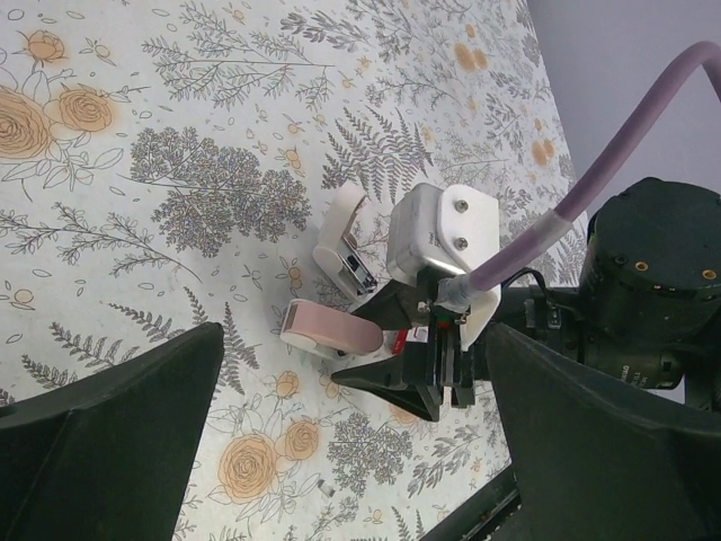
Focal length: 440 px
Behind the spot at pixel <559, 222>, at a greater camera distance, sits the spot at pixel <26, 143>, by 0.081 m.
The camera is separated from the spot at pixel <43, 180> by 0.236 m.
Along the camera's viewing axis, the spot at pixel <281, 407> is 0.299 m out.
From where the picture was taken, the spot at pixel <231, 283> is about 0.295 m away.
In camera coordinates, the spot at pixel <498, 275> has a depth of 0.173 m.
Seen from the camera, the spot at pixel <122, 184> lies at a depth of 0.262 m.
The 3D distance between the spot at pixel <498, 275> and the spot at pixel <26, 143> comes to 0.254 m.
The real-world distance between the spot at pixel <559, 222> and the spot at pixel <281, 407> is approximately 0.221 m.
